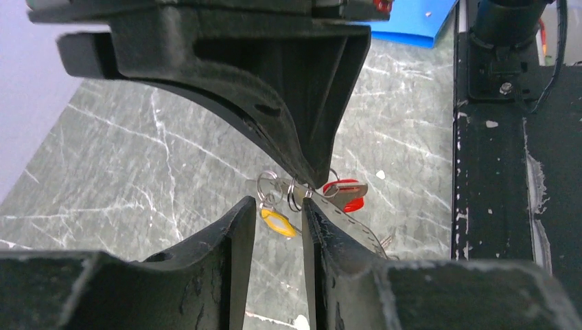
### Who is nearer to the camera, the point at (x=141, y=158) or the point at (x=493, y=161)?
point at (x=493, y=161)

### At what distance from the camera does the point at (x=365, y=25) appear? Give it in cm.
11.8

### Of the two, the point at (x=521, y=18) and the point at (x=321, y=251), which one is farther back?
point at (x=521, y=18)

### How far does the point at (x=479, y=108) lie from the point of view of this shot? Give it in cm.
33.4

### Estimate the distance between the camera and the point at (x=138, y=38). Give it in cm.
5.6

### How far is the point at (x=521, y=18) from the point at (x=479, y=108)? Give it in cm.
9.8

